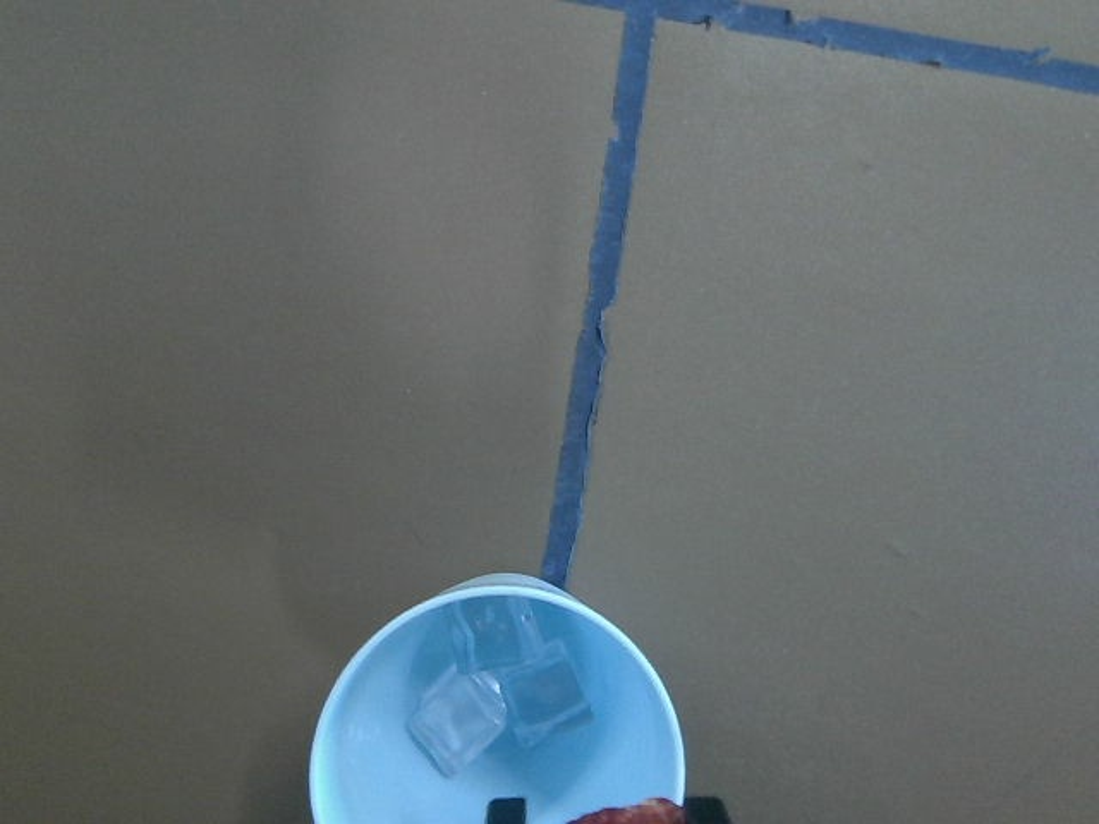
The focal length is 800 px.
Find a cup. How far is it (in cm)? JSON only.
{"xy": [371, 776], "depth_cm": 19.4}
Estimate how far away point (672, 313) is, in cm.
25.5
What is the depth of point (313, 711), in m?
0.246
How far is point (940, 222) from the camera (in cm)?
26.0
